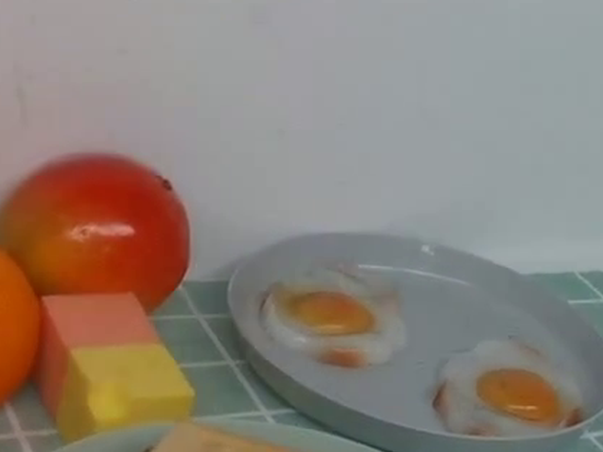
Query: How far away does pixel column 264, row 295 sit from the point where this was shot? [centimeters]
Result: 62.9 cm, roughly.
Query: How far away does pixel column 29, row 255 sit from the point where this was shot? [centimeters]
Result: 55.6 cm, roughly.
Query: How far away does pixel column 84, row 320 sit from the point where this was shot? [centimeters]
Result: 52.8 cm, roughly.
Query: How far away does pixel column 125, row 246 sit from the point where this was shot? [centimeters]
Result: 55.7 cm, roughly.
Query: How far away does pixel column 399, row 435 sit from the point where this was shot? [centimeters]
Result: 54.3 cm, roughly.
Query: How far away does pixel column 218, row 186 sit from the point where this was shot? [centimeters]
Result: 63.8 cm, roughly.
